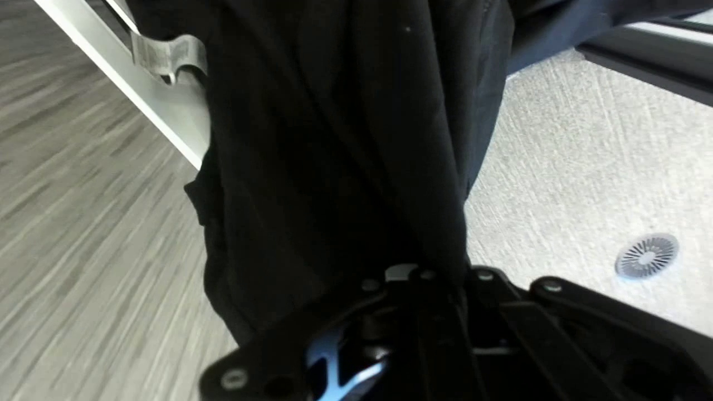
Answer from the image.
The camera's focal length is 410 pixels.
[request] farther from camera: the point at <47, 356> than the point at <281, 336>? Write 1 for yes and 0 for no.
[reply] 1
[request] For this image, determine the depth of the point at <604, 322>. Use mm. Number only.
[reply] 105
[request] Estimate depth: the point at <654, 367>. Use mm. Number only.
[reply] 97
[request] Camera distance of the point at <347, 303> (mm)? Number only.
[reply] 111
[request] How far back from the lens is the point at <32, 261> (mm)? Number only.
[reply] 401
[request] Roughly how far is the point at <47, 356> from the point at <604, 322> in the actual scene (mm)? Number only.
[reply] 452
